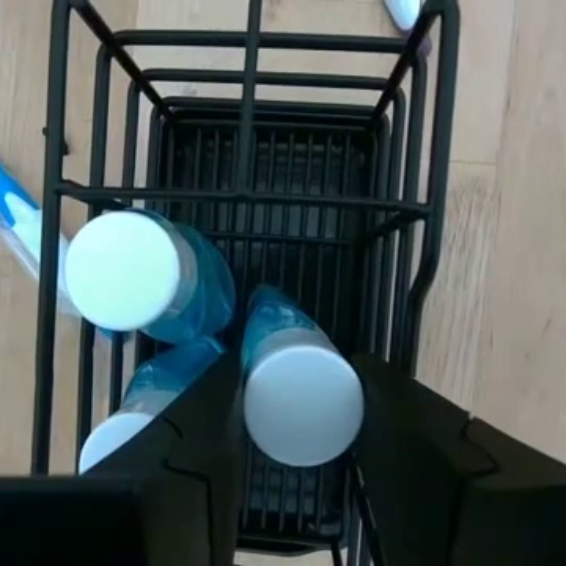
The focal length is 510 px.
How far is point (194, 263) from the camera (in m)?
0.104
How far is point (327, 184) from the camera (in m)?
0.183
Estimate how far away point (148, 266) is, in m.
0.094
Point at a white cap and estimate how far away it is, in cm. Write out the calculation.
Location: (294, 392)
Edges: (303, 345), (303, 466)
Span in the image = 466 − 345 = 121 px
True span ≈ 2.1 cm
Distance from the camera = focal length × true span ÷ span in the image = 510 × 2.1 ÷ 121 = 8.9 cm
